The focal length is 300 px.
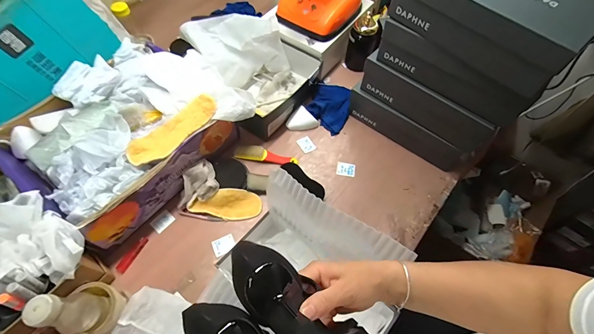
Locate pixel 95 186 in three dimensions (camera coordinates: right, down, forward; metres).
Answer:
(-0.359, 0.034, 0.540)

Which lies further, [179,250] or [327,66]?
[327,66]

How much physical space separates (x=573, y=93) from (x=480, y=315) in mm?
818

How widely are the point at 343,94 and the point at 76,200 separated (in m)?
0.659

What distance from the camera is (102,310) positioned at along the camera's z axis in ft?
1.702

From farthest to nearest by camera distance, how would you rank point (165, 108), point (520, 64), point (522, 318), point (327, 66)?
point (327, 66)
point (165, 108)
point (520, 64)
point (522, 318)

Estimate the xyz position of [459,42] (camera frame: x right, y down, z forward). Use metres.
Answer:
(0.274, -0.211, 0.511)

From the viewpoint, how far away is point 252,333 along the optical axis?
0.292 metres

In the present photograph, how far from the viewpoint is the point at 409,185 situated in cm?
72.7

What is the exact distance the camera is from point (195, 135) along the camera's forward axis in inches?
24.69

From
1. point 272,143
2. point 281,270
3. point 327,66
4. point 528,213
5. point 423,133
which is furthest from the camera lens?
point 528,213

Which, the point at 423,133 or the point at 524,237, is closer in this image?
the point at 423,133

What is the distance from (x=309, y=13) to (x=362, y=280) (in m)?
0.699

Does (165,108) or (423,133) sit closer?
(165,108)

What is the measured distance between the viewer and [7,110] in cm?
61.0

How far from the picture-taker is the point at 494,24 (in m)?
0.450

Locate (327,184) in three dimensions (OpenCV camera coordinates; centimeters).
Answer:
(7.4, 4.3, 73.1)

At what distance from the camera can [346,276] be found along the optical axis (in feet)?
1.110

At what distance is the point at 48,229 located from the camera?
0.494m

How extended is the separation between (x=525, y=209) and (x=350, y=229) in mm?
1124

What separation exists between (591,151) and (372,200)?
0.778 m

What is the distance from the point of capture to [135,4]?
1.043 metres

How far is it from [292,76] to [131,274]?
64.2 centimetres
